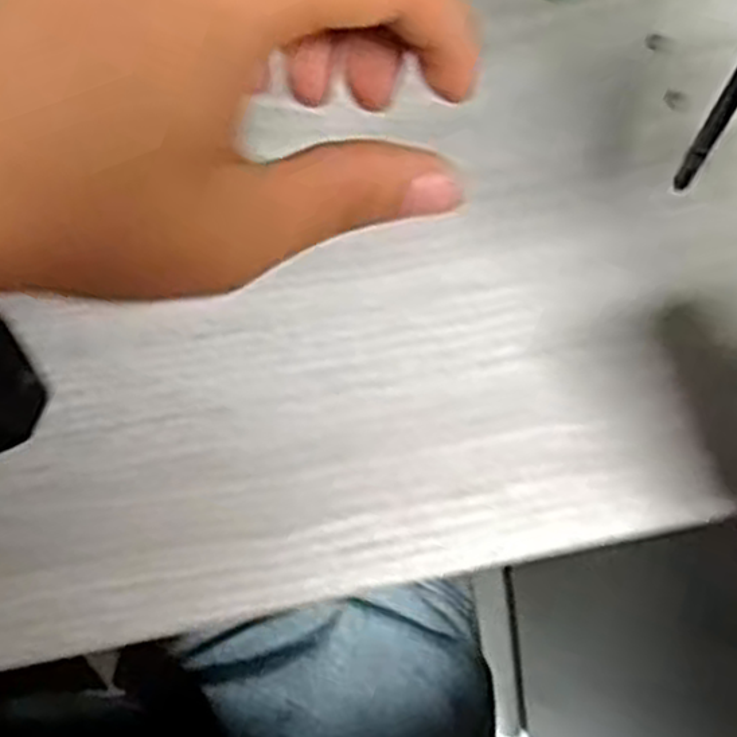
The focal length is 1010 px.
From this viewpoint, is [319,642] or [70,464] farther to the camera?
[319,642]

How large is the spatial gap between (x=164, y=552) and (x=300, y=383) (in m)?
0.078

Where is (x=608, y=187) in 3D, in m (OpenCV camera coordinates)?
(0.095, -0.072, 0.405)

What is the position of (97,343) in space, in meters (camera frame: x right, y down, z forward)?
(-0.100, -0.009, 0.368)

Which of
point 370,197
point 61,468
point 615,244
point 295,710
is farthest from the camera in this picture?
point 295,710

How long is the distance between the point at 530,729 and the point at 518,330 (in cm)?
77.5

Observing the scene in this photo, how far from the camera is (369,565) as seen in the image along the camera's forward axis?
1.209 ft

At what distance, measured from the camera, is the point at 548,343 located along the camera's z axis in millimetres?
392

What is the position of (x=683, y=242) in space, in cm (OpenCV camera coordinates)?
(12.2, -4.9, 40.1)

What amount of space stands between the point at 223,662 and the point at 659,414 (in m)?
0.274

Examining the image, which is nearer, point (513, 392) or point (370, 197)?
point (370, 197)

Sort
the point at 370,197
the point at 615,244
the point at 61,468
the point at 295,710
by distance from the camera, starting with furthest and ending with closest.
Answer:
the point at 295,710 > the point at 615,244 > the point at 61,468 > the point at 370,197

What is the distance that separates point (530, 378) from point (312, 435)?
0.086 metres

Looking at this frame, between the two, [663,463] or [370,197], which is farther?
[663,463]

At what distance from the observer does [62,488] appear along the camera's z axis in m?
0.358

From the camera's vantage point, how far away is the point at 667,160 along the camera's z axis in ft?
1.337

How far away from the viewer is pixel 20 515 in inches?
13.98

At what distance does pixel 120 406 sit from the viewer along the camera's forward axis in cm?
36.4

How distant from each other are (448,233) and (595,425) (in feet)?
0.303

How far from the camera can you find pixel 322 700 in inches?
19.74

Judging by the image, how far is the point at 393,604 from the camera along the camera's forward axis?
1.753 ft

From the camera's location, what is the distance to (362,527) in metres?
0.371

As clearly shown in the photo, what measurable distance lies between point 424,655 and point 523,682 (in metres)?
0.583
